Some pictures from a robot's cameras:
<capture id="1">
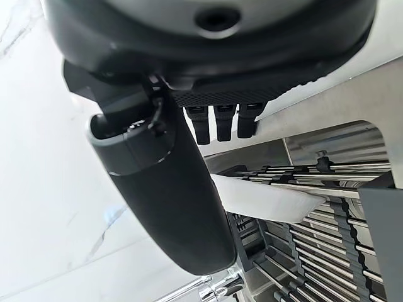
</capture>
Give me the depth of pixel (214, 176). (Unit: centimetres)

18.2

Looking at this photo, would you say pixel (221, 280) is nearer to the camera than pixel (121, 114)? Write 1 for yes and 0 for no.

0

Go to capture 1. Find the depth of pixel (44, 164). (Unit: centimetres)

43.5

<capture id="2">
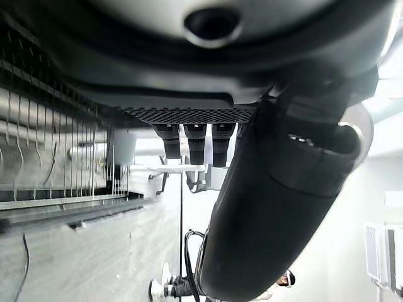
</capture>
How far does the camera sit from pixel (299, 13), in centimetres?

4.1

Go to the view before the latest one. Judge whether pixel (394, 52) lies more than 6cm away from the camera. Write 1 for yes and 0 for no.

1

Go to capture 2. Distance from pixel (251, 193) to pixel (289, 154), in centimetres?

2.3

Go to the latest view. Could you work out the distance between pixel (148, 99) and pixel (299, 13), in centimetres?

4.7

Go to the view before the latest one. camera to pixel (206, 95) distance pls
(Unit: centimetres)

7.6

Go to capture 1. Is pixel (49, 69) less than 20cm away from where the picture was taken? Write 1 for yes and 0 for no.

0

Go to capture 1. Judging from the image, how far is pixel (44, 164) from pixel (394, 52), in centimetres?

56.7

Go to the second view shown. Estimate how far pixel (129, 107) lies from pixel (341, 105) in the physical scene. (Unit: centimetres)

7.0

